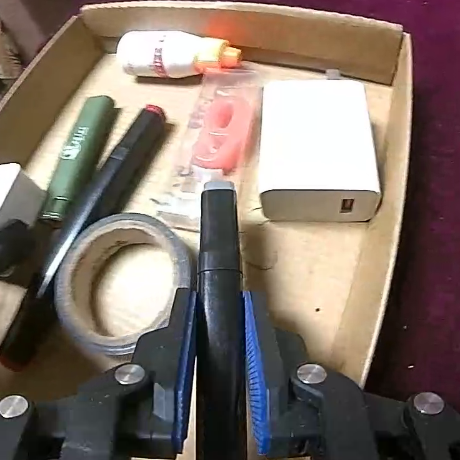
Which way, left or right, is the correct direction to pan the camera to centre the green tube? Left
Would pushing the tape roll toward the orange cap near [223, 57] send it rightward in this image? Yes
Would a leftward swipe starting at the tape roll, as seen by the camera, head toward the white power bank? No
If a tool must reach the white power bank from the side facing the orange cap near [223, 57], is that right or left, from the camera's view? Left
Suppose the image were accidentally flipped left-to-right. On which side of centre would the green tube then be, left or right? Right
